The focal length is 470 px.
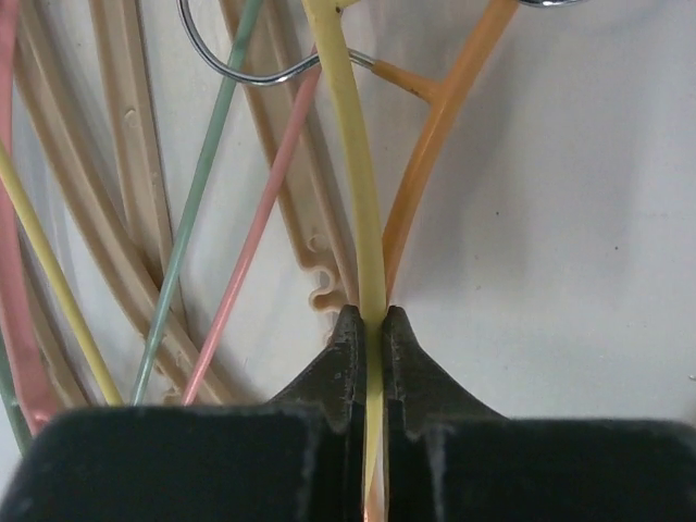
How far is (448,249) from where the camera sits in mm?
143

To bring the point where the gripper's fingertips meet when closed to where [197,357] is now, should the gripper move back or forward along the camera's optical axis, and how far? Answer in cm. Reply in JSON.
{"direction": "forward", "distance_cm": 3.8}

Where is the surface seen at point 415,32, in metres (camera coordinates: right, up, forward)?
(0.020, 0.066, 0.133)

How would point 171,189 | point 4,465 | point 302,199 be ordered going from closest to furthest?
point 302,199, point 171,189, point 4,465

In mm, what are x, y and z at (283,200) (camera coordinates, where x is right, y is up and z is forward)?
(-21, 20, 158)

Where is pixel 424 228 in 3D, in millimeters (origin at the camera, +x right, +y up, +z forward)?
(24, 10, 145)

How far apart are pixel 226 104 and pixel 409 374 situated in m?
0.118

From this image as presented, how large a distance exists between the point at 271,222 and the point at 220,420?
0.446ft

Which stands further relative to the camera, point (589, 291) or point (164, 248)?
point (164, 248)

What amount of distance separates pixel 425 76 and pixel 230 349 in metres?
0.123

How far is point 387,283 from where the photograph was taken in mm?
145

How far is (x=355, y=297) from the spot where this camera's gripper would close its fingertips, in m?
0.011

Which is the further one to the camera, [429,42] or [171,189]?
[171,189]

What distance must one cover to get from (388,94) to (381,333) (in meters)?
0.071

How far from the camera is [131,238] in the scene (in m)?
0.188

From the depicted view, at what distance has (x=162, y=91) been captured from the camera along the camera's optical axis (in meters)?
0.173

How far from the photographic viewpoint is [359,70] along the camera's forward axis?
14.1 centimetres

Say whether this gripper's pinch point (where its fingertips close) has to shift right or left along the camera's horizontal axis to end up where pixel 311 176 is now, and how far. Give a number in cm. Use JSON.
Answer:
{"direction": "left", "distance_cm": 2.1}

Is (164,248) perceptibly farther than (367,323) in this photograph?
Yes

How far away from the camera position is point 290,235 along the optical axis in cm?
15.8

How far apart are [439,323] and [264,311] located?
6.6cm

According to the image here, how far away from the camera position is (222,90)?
0.162m

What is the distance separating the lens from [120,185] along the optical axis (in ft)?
0.606

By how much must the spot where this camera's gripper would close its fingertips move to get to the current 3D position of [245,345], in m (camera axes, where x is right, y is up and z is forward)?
(-0.049, -0.015, 0.035)

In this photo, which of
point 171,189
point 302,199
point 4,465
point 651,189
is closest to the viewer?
point 651,189

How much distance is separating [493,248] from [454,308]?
0.90 inches

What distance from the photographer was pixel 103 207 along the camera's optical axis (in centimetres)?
18.5
